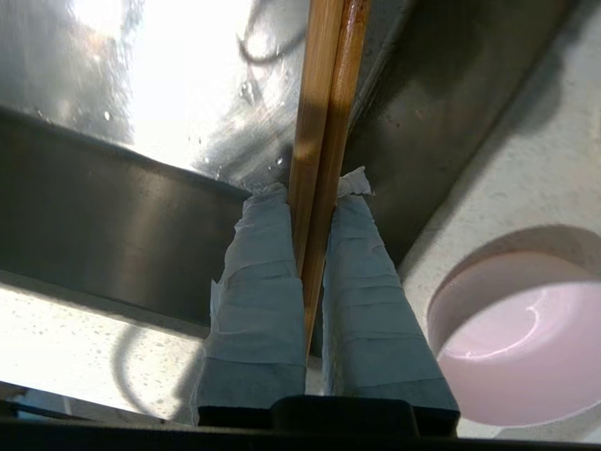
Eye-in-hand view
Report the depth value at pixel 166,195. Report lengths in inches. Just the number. 15.9
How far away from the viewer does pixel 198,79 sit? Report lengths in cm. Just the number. 39.0
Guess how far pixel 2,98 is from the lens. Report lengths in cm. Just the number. 38.0
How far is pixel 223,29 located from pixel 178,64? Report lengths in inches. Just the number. 2.2
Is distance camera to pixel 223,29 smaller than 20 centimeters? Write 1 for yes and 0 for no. 0
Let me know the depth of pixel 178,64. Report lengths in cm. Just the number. 38.2
